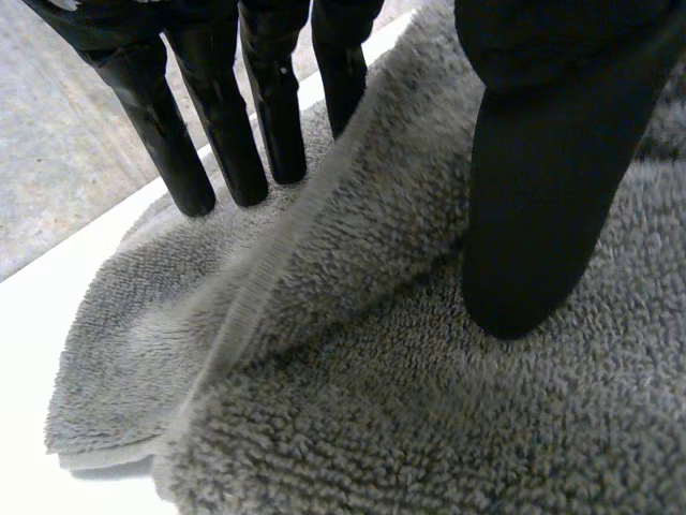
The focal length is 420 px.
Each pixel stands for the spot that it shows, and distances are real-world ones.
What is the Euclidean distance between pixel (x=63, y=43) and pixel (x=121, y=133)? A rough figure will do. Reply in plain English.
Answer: I get 11 cm.
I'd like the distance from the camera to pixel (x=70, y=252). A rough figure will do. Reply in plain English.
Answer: The camera is 45 cm from pixel (x=70, y=252).
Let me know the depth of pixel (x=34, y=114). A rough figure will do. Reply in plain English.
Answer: Depth: 47 cm.
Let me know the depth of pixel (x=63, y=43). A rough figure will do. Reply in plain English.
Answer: That's 48 cm.
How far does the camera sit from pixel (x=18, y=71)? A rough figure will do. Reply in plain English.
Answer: It's 46 cm away.
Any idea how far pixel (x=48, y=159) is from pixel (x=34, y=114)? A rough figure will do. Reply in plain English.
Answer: That's roughly 5 cm.
